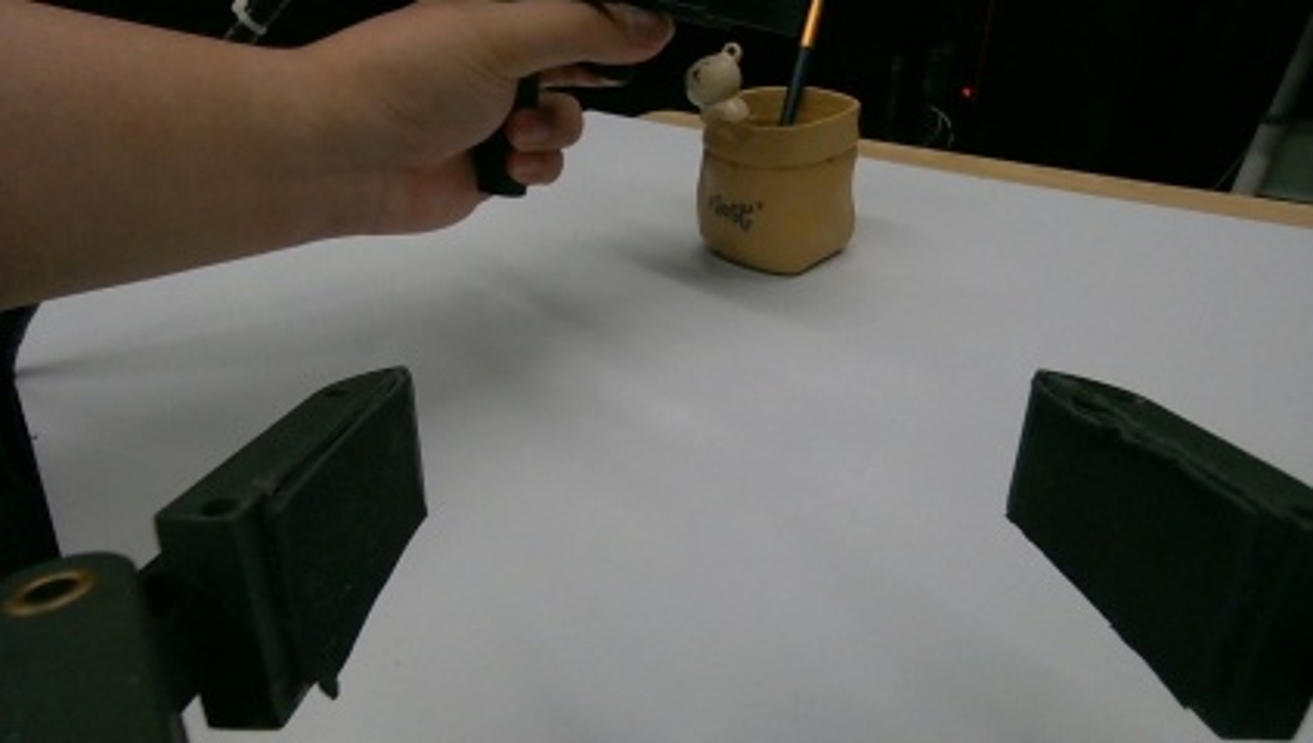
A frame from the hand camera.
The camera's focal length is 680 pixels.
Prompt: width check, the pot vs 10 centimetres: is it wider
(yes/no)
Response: no

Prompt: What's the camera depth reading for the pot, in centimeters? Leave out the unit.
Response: 32.1

